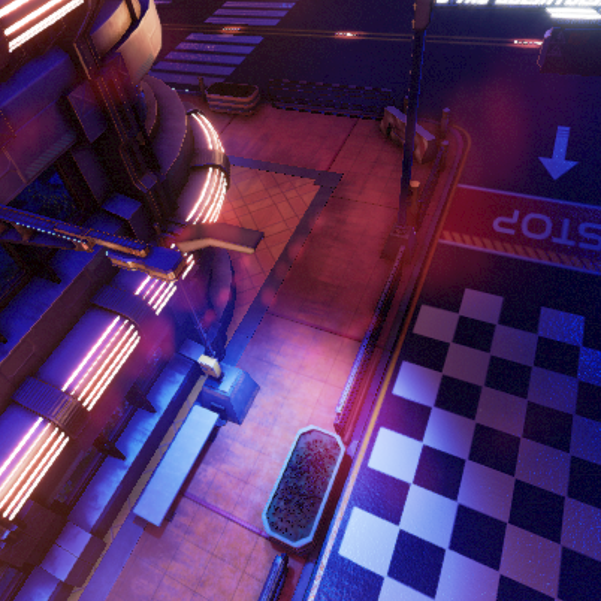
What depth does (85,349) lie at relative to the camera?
713cm

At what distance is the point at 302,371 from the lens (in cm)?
1195

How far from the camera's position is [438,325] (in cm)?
1268

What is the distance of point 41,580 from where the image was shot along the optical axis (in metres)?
8.86

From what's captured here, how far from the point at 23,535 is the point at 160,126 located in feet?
25.3

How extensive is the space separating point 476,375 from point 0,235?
10312 millimetres

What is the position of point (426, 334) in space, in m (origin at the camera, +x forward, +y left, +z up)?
(12.55, -3.13, -0.81)

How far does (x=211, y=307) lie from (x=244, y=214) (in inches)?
186

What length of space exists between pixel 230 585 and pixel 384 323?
6.81 metres

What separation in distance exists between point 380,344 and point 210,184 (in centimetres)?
585

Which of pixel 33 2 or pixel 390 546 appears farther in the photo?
pixel 390 546

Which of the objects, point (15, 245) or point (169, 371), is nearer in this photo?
point (15, 245)

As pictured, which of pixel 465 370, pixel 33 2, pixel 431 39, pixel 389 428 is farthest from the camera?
pixel 431 39

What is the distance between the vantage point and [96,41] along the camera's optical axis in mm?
6390

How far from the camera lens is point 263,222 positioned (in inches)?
603

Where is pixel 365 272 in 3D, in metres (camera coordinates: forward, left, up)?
(13.68, -1.77, 0.81)

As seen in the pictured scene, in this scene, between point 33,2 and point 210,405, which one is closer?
point 33,2

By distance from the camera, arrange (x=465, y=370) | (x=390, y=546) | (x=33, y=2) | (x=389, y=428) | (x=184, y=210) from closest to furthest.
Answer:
(x=33, y=2) → (x=184, y=210) → (x=390, y=546) → (x=389, y=428) → (x=465, y=370)

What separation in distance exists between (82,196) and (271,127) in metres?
12.4

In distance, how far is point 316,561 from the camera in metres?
9.51

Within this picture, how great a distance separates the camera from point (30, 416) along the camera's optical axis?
6514 mm

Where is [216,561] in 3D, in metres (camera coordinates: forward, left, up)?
(9.57, 1.71, -5.11)

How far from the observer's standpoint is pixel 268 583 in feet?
26.8
